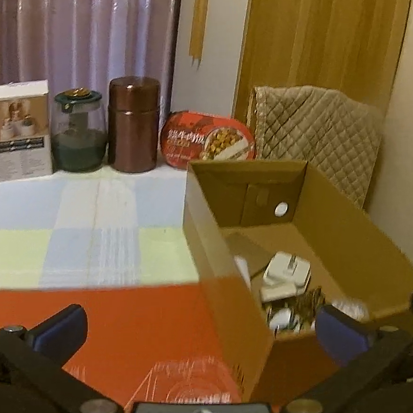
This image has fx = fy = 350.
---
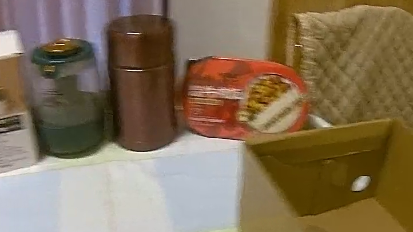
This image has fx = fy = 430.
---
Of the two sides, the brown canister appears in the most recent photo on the left.
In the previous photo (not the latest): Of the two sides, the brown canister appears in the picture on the left.
